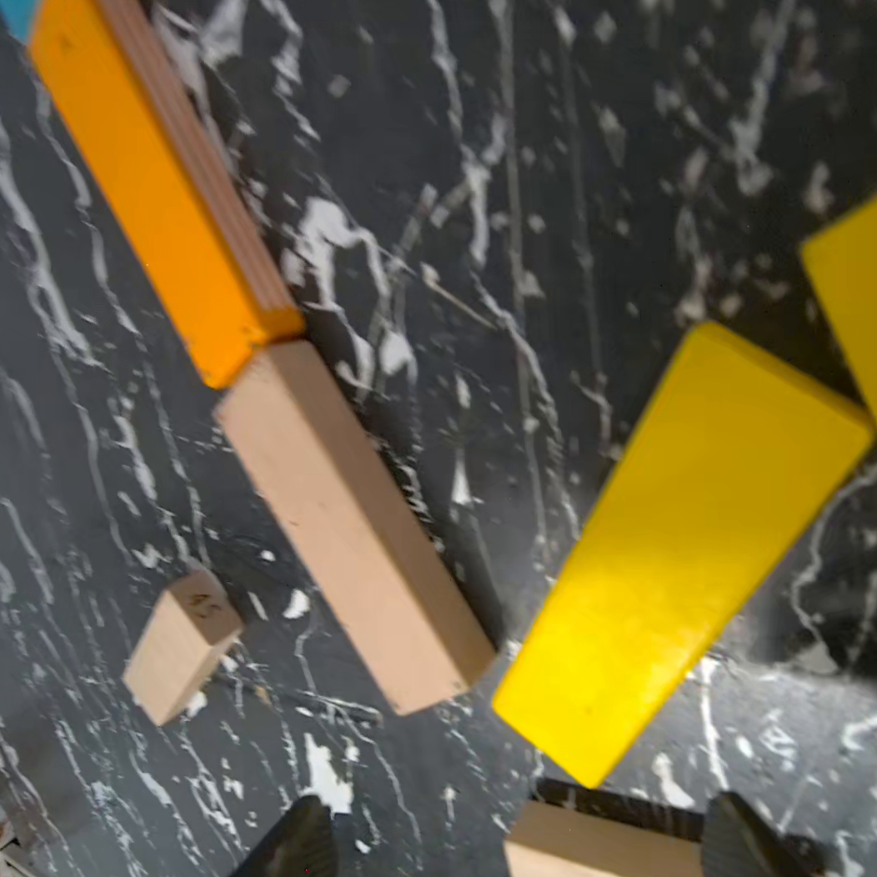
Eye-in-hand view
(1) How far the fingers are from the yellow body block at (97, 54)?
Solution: 174 mm.
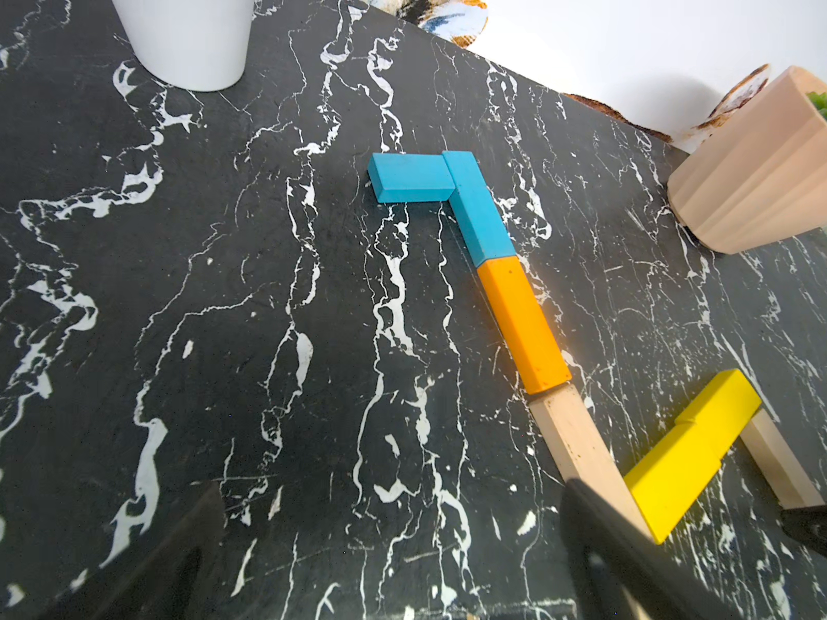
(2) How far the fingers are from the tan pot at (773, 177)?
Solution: 417 mm.
